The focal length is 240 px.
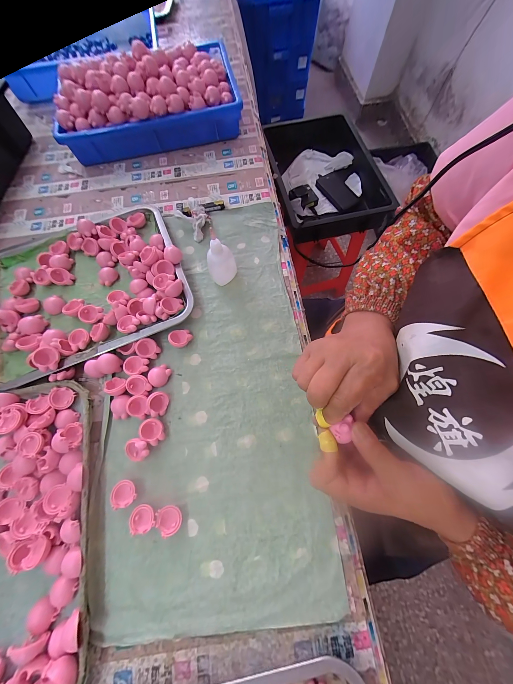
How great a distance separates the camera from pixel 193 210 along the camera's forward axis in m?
0.42

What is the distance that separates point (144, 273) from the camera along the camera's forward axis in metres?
0.39

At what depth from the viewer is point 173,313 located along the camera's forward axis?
1.186 feet

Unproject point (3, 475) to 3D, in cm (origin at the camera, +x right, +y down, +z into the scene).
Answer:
(-31.4, 16.5, 29.5)

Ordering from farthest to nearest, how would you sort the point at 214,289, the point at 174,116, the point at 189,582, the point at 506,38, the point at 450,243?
the point at 506,38
the point at 174,116
the point at 214,289
the point at 189,582
the point at 450,243

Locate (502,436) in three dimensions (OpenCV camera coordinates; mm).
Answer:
(182, 70, 177)

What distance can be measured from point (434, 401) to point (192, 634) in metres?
0.35

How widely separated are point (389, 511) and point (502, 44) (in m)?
1.67

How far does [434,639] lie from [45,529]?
1282 millimetres

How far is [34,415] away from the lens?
0.32 metres

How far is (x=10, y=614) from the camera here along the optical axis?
0.26 meters

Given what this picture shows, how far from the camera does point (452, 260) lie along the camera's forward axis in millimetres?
204

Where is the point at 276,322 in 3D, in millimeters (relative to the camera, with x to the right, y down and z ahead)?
(31, -31, 377)

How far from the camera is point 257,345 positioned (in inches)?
14.30

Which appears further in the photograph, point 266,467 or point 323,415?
point 266,467

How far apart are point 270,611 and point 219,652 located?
6.5 centimetres

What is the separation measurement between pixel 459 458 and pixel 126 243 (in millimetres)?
516

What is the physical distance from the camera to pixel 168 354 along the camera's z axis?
362 millimetres

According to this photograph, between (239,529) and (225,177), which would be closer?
(239,529)

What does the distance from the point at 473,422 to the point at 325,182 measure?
0.85 m

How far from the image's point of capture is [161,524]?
0.28m

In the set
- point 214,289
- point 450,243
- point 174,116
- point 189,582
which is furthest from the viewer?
point 174,116

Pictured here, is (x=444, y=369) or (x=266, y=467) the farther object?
(x=266, y=467)
